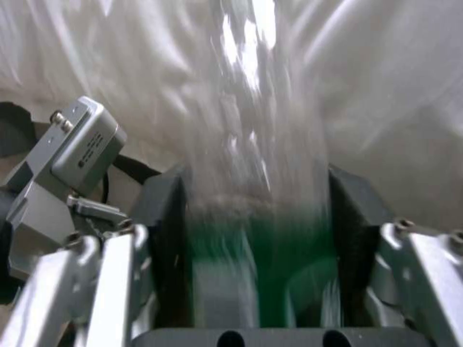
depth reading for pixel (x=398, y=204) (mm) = 168
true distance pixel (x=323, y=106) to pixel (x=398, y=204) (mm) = 75
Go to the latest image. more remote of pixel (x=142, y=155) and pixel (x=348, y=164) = pixel (x=142, y=155)
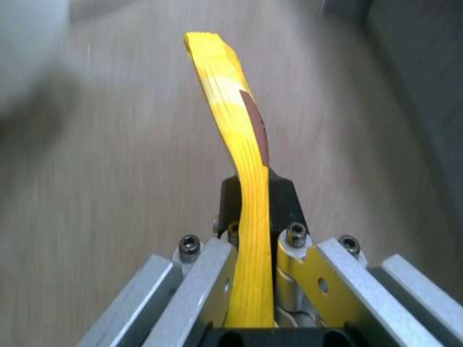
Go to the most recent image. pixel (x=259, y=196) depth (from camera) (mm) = 110
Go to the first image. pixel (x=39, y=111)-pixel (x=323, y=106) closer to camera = pixel (x=323, y=106)
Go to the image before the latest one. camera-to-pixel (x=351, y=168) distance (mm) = 180
